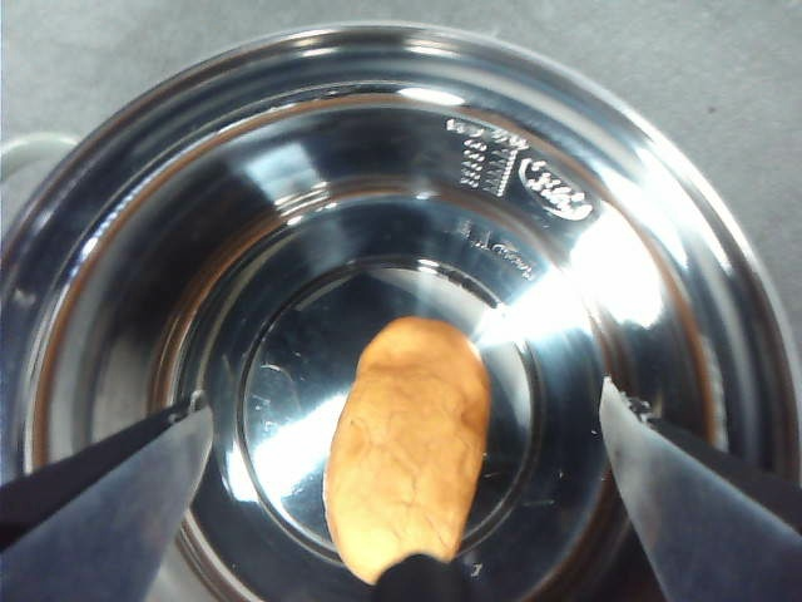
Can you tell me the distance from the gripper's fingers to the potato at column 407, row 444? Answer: 5.0 centimeters
